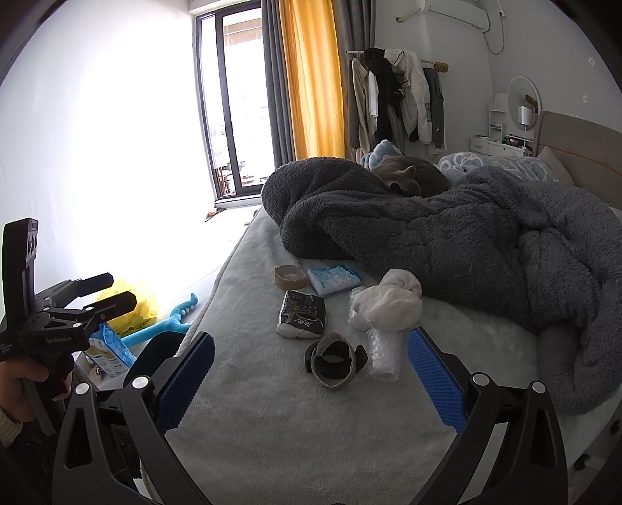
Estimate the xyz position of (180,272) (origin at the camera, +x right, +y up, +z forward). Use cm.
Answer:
(-79.8, -6.5, 131.8)

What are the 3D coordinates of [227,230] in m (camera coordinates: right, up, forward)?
(-0.656, 0.244, 1.793)

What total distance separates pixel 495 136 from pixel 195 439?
9.279ft

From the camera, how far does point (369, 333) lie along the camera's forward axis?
257 mm

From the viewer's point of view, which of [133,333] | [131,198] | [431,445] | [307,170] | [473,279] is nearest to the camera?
[431,445]

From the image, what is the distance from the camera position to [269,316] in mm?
311

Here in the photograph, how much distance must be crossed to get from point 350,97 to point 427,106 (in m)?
0.667

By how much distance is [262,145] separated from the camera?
2.219 metres

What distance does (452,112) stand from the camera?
1.684 metres

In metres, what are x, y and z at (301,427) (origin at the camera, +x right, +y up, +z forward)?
(-0.008, -0.148, 0.177)

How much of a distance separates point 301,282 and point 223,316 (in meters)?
0.128

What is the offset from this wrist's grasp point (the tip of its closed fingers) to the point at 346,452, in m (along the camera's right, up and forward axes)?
(0.029, -0.124, 0.023)

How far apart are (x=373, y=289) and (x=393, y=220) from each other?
181 millimetres

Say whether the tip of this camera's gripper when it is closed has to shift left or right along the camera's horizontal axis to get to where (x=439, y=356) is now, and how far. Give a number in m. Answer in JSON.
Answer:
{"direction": "right", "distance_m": 0.050}

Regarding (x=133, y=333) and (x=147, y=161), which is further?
(x=147, y=161)

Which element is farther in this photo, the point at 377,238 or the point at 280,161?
the point at 280,161

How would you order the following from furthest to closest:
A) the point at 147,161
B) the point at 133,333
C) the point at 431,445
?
the point at 147,161 → the point at 133,333 → the point at 431,445

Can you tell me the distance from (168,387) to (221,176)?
8.586 ft

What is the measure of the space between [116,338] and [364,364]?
85.3cm

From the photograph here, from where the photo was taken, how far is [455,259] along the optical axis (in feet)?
0.986

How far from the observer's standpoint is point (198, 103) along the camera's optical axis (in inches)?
70.95

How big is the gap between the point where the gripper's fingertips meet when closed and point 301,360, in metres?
0.138

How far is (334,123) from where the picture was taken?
1766mm

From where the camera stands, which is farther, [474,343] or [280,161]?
[280,161]

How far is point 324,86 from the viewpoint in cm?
158.3

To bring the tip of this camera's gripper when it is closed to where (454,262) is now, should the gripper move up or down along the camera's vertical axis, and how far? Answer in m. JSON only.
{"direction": "up", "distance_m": 0.035}

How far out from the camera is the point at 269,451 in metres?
0.156
